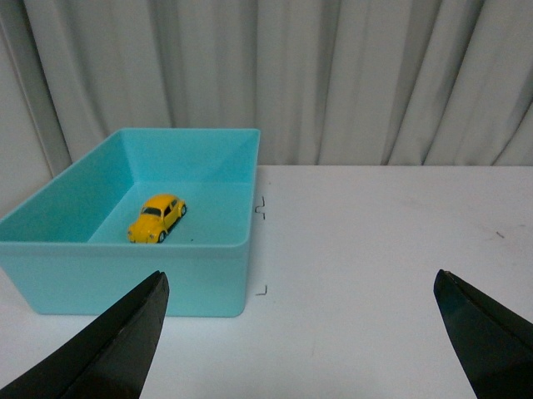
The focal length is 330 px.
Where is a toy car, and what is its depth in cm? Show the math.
Pixel: (156, 218)
Endpoints: (141, 210), (169, 230)
Span in the image = sqrt((169 - 141)^2 + (230 - 210)^2) = 34 px
True span: about 4.6 cm
Distance = focal length * true span / span in the image = 330 * 4.6 / 34 = 44.6 cm
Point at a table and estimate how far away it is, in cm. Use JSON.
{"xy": [383, 250], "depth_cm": 46.6}
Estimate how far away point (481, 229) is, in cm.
51.8
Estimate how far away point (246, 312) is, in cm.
35.8
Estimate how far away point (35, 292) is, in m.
0.327
